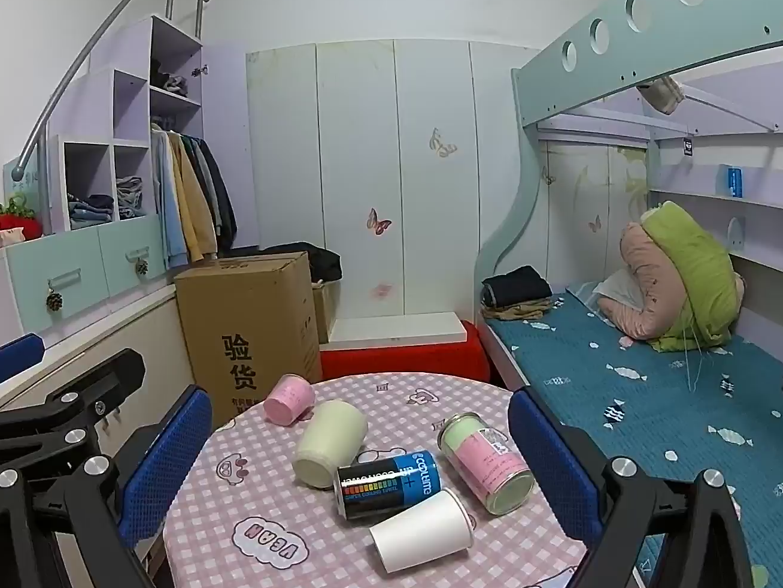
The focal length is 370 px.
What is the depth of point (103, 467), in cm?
6.2
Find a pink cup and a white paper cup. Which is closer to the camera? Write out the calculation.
Pink cup: pixel (293, 394), depth ≈ 56.8 cm
White paper cup: pixel (433, 529), depth ≈ 28.2 cm
Depths: 28.2 < 56.8
Closer: white paper cup
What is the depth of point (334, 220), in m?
1.856
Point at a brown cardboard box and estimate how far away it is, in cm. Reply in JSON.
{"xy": [246, 313], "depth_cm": 121.6}
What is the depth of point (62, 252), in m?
0.791
